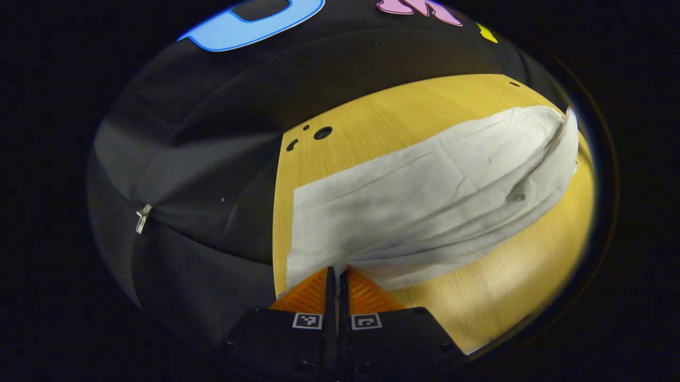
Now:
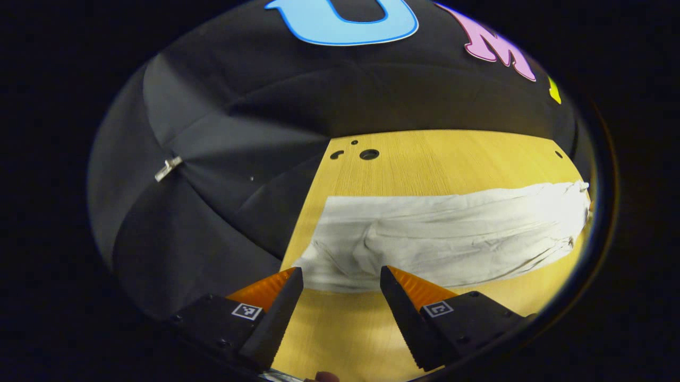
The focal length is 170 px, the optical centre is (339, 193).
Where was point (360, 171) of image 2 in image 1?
[318, 152]
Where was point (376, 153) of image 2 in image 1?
[329, 129]
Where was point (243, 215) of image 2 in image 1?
[230, 237]
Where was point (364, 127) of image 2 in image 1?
[311, 110]
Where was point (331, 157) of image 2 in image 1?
[287, 149]
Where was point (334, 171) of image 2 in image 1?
[293, 162]
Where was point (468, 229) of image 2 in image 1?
[454, 170]
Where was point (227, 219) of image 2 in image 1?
[218, 247]
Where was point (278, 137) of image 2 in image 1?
[229, 149]
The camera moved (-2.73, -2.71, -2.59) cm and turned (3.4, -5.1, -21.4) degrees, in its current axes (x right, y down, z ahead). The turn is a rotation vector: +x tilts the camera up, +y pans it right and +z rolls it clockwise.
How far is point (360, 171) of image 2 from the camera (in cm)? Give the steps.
Match in image 1: (318, 152)
Lens distortion: too large to triangulate
Depth by eye ≈ 40.5 cm
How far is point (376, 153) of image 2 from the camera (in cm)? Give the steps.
Match in image 1: (329, 129)
Lens distortion: too large to triangulate
Depth by eye ≈ 44.8 cm
